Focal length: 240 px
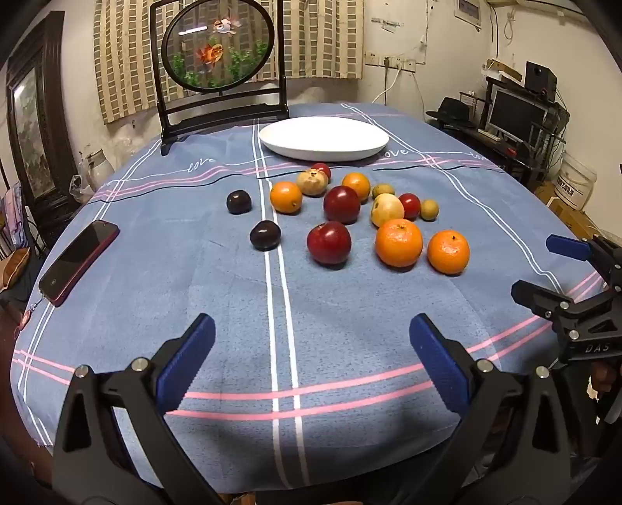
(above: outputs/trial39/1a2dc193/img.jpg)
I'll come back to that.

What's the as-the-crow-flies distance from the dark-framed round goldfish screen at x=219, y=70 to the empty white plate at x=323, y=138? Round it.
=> around 35cm
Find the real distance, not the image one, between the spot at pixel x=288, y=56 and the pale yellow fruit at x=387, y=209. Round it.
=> around 111cm
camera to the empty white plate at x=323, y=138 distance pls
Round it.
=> around 48cm
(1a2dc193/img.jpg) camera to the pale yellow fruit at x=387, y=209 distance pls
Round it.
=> around 24cm
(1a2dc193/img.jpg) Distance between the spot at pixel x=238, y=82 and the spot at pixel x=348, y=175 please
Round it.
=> around 47cm
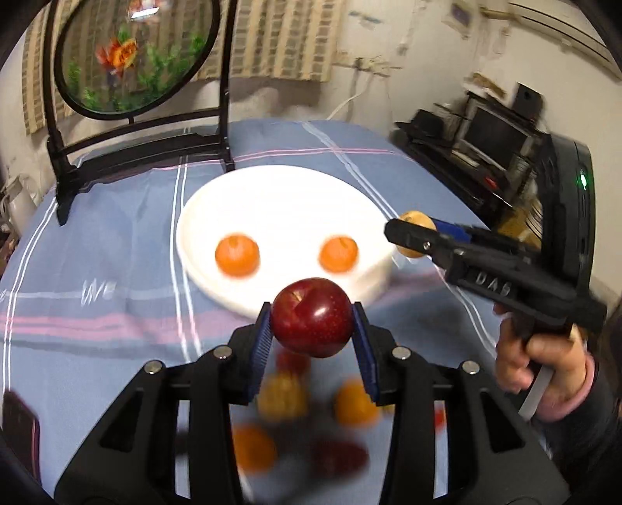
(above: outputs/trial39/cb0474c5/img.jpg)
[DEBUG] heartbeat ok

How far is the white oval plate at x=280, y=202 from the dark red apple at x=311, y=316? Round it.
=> around 25cm
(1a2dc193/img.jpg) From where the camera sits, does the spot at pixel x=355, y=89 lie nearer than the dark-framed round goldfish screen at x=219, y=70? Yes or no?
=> no
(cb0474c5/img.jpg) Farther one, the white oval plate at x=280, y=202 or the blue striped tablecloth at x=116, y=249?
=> the white oval plate
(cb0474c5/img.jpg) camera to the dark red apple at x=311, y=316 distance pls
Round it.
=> around 10cm
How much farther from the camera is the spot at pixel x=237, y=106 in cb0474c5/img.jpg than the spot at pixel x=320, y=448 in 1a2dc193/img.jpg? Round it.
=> 80cm
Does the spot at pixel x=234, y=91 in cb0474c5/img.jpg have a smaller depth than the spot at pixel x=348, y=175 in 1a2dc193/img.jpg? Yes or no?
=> no
